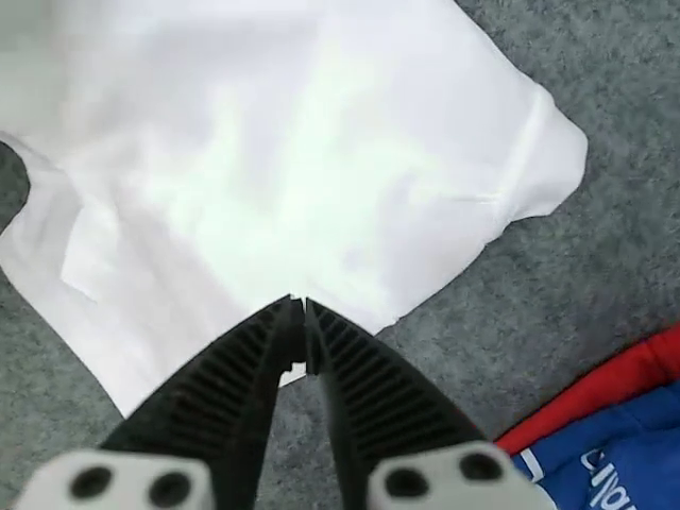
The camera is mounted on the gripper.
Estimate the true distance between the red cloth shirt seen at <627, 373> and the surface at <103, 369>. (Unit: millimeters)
Approximately 241 mm.
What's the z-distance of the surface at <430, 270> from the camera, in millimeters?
Approximately 210 mm.
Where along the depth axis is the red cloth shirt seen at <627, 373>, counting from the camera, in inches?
Approximately 8.8 in.
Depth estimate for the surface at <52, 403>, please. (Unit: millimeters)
Approximately 226 mm.
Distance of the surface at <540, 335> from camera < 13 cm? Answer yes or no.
No.
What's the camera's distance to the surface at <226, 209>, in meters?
Approximately 0.200 m.
